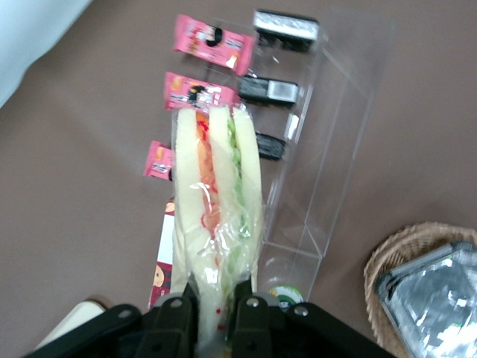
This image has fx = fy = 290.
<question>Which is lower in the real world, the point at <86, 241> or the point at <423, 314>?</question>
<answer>The point at <86, 241></answer>
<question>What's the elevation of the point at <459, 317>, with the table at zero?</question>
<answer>53 mm</answer>
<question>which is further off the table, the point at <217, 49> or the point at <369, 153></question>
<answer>The point at <217, 49></answer>
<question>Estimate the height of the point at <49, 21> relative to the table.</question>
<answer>18 mm</answer>
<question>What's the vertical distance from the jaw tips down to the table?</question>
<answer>357 mm</answer>
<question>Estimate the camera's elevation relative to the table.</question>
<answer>502 mm</answer>
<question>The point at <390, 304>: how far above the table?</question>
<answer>84 mm</answer>
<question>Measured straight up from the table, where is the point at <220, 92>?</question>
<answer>67 mm</answer>
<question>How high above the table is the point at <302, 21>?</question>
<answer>141 mm</answer>
